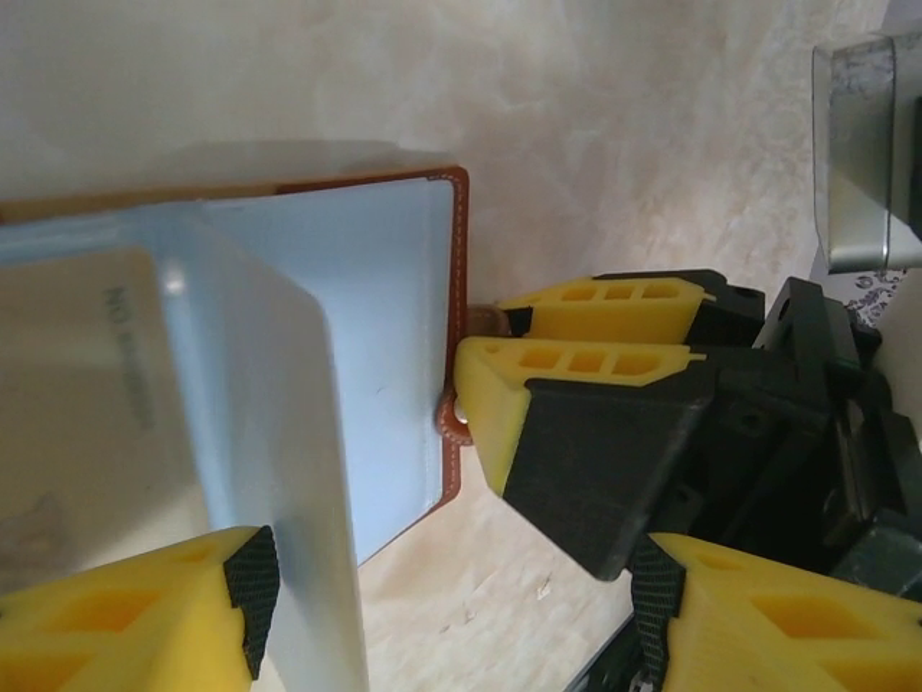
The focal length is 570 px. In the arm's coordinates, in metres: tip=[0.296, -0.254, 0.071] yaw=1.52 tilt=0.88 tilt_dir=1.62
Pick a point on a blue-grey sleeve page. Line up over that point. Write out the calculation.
Blue-grey sleeve page: pixel (296, 433)
Spot straight below the gripper: (270, 446)
Error right in the image: about -0.015 m (measured parallel to the ground, though from here the point appears right of the landing spot)
Error up in the image: about 0.023 m
Image right, in the arm's axes = (cos(yaw), sin(yaw)) = (cos(1.52), sin(1.52)) = (0.051, 0.999)
Image up, in the arm's axes = (-sin(yaw), cos(yaw)) = (-0.999, 0.051)
Move = error right * image right + error up * image up = -0.015 * (0.051, 0.999) + 0.023 * (-0.999, 0.051) = (-0.024, -0.014) m
Goal = tip + move = (0.296, -0.254) + (-0.024, -0.014) = (0.272, -0.268) m
Distance to move = sqrt((-0.024)^2 + (-0.014)^2) = 0.028 m
Lined up before moving (within 0.02 m)? 0.028 >= 0.02, so no
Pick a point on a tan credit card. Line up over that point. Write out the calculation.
Tan credit card: pixel (79, 418)
Spot straight below the gripper: (270, 446)
Error right in the image: about -0.034 m
Error up in the image: about 0.021 m
Image right, in the arm's axes = (cos(yaw), sin(yaw)) = (cos(1.52), sin(1.52)) = (0.051, 0.999)
Image up, in the arm's axes = (-sin(yaw), cos(yaw)) = (-0.999, 0.051)
Move = error right * image right + error up * image up = -0.034 * (0.051, 0.999) + 0.021 * (-0.999, 0.051) = (-0.023, -0.033) m
Goal = tip + move = (0.296, -0.254) + (-0.023, -0.033) = (0.273, -0.287) m
Distance to move = sqrt((-0.023)^2 + (-0.033)^2) = 0.040 m
Lined up before moving (within 0.02 m)? 0.040 >= 0.02, so no
